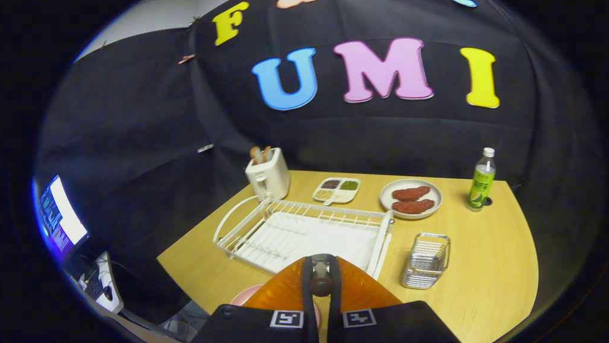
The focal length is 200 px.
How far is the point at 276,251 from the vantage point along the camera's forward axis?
47.8 cm

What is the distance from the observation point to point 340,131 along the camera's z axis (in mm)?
828

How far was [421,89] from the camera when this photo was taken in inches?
23.03

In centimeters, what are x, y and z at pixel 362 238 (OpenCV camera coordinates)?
(14.3, 19.2, 44.6)

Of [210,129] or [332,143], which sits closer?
[332,143]

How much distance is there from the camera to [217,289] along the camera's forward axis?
1.238ft

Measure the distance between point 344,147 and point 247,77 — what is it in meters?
0.641

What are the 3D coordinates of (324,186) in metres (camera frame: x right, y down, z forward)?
(0.078, 0.065, 0.758)

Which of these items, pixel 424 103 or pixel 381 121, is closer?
pixel 424 103

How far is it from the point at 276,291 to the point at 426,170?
0.850 meters

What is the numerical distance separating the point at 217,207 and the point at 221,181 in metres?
0.194

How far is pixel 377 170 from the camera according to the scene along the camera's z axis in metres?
0.841

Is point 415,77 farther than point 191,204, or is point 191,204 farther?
point 191,204

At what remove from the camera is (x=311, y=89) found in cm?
77.6

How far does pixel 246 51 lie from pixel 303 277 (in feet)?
3.542

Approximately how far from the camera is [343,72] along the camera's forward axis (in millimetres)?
682

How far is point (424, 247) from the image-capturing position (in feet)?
1.147
